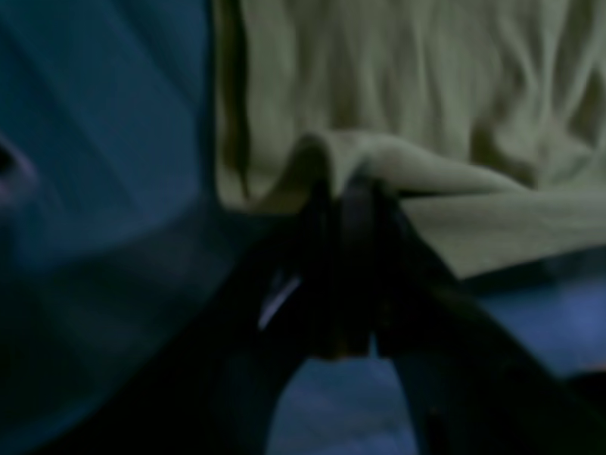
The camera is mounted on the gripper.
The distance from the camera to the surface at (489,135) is 20.0 centimeters.
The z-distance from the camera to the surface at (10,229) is 14.3 centimeters.
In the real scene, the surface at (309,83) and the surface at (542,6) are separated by 14.6 centimeters, point to point.
